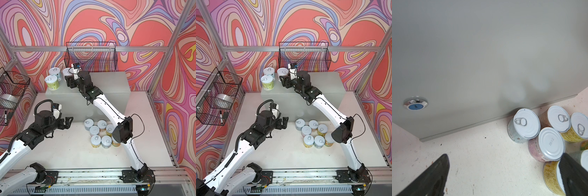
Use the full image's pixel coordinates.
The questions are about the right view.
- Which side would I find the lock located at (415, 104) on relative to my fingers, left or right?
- Left
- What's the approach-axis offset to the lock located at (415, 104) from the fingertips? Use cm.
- 7.2 cm
